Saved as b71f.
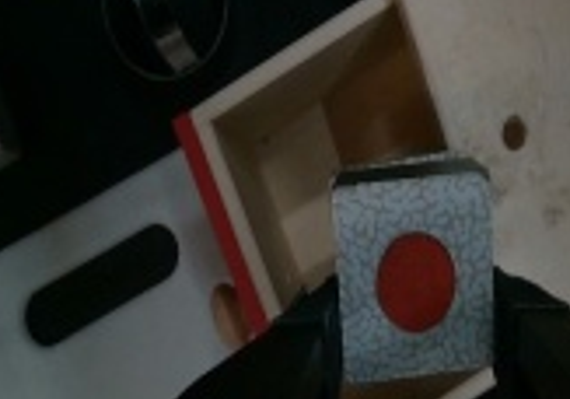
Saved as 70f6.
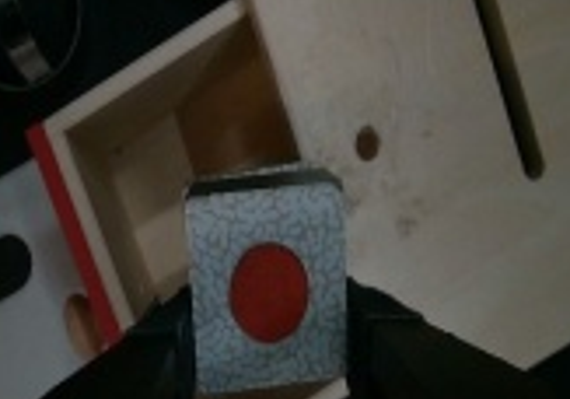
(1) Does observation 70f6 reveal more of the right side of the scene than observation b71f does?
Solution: Yes.
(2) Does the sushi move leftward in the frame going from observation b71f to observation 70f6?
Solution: Yes.
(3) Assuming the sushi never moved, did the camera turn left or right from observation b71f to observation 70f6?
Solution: Right.
